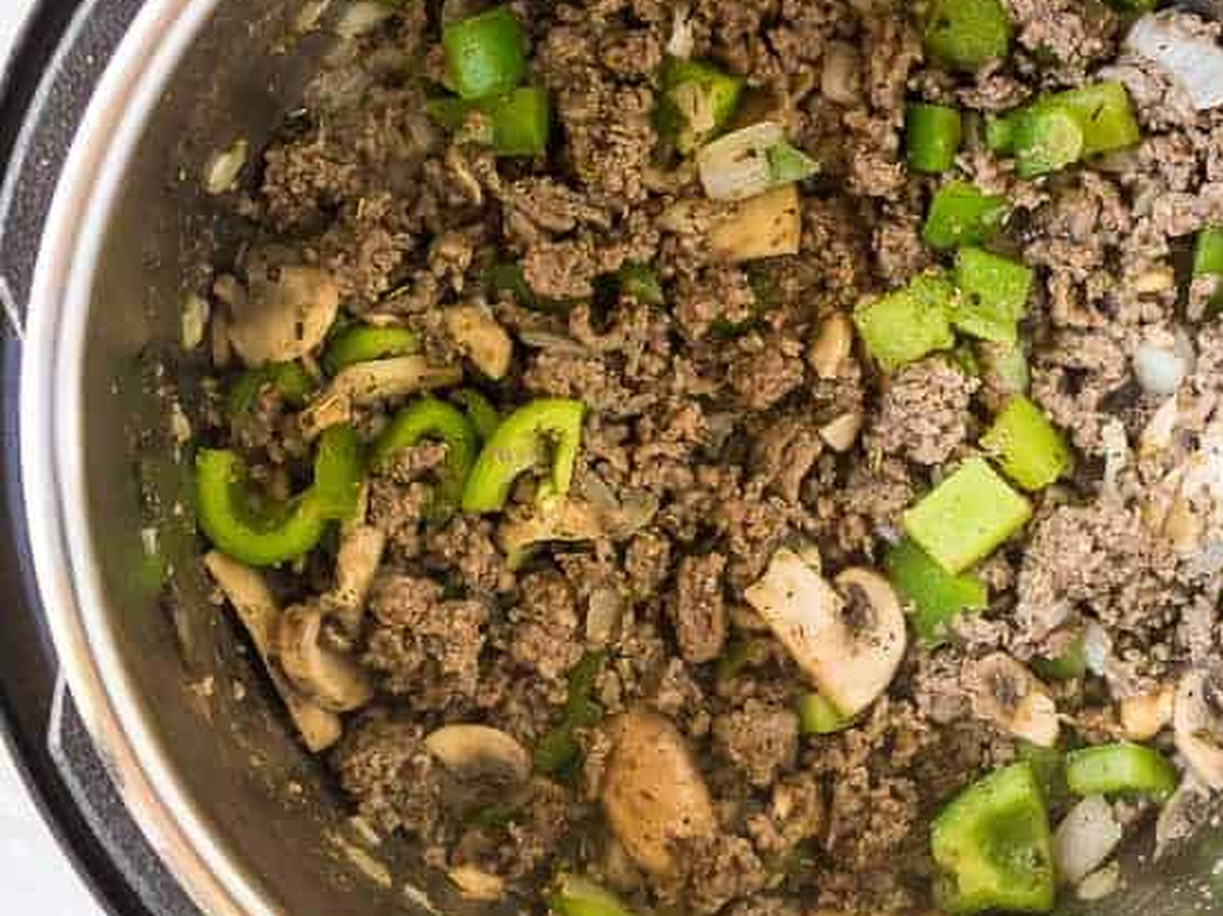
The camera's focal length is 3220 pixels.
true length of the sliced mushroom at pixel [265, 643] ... 4 cm
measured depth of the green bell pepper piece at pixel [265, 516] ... 59 cm
